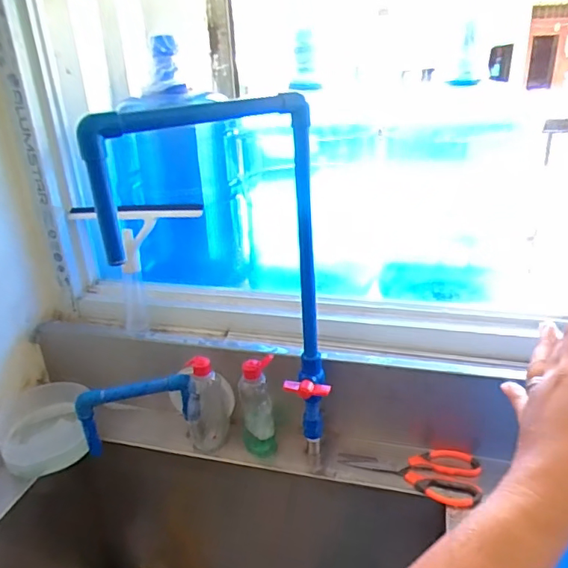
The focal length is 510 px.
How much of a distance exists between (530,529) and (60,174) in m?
0.86

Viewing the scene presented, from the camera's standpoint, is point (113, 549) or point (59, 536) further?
point (113, 549)

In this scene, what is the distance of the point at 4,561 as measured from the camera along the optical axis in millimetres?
710

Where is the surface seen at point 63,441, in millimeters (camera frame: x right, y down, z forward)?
(-358, 255, 825)

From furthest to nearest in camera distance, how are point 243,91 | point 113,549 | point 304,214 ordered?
point 243,91, point 113,549, point 304,214

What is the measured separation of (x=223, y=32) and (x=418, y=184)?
0.57 metres

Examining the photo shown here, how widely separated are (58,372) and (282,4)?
0.92 meters

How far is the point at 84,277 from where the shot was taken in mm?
962

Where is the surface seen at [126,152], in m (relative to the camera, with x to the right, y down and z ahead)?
(-0.308, -0.257, 0.996)

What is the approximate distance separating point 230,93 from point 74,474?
0.86 metres

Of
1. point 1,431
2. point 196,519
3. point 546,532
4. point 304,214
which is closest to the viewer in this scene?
point 546,532

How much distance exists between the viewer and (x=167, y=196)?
1.12 meters

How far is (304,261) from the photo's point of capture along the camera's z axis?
0.66m

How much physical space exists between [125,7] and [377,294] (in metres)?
0.74

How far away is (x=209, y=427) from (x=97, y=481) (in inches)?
9.32

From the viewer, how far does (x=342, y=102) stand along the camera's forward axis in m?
0.90

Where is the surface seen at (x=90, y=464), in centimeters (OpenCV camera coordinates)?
(-32.1, 29.8, 84.0)

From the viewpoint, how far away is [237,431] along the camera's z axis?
85.7 centimetres

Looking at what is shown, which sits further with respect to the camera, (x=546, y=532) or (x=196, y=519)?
(x=196, y=519)

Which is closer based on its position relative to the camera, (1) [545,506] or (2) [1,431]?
(1) [545,506]

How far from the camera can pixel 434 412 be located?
79.1 cm

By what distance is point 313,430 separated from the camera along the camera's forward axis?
0.76 meters

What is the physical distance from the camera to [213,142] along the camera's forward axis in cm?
114.3
